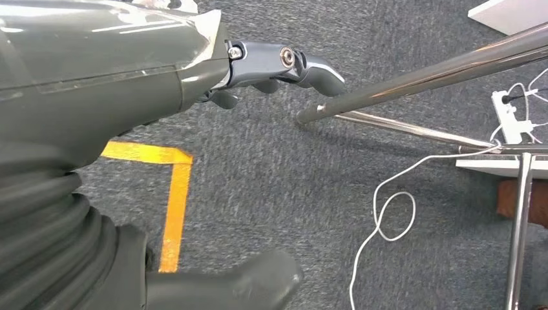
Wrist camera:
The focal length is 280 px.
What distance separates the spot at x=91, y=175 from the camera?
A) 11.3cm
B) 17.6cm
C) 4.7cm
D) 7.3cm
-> D
